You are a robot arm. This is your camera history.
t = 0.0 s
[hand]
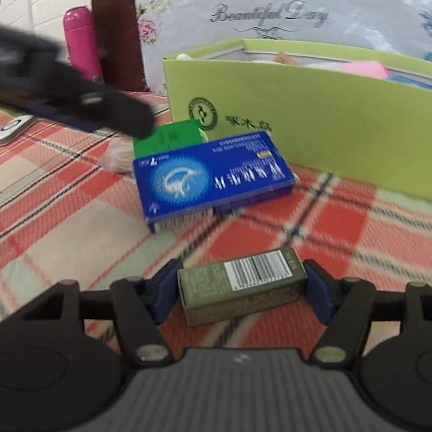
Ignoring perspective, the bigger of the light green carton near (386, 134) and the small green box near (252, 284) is the light green carton.
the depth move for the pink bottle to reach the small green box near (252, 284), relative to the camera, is closer
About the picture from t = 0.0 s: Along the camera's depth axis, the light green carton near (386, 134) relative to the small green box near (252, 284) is farther.
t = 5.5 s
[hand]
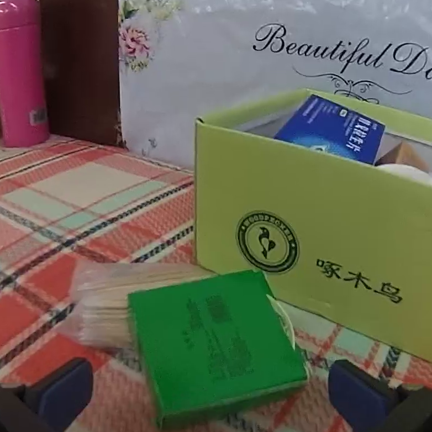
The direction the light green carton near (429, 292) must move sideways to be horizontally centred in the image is left.
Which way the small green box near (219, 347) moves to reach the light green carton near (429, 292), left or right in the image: right.
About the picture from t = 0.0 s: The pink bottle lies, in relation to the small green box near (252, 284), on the left side of it in the image.
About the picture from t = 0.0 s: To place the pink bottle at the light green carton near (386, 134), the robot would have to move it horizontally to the right in the image.
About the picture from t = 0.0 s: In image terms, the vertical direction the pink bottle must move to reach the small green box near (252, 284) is down.
